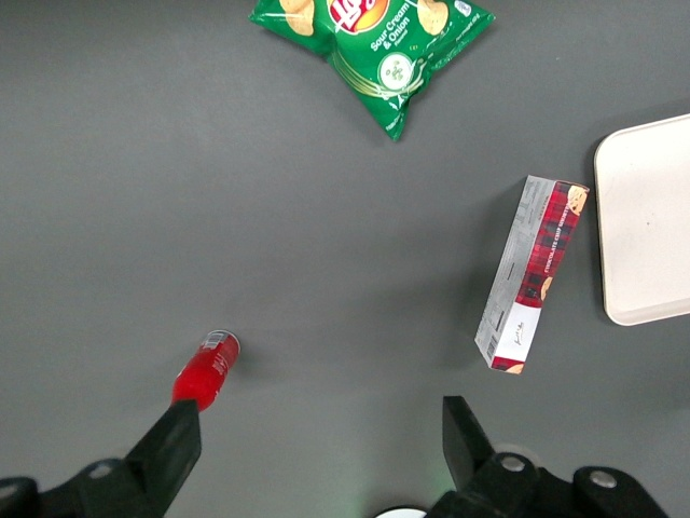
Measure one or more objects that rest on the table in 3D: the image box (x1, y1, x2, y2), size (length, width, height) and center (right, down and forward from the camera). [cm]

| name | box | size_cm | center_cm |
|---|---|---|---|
| cookie box | [475, 176, 589, 374] | [22.9, 4.2, 9.1] | [21.8, 1.6, 51.7] |

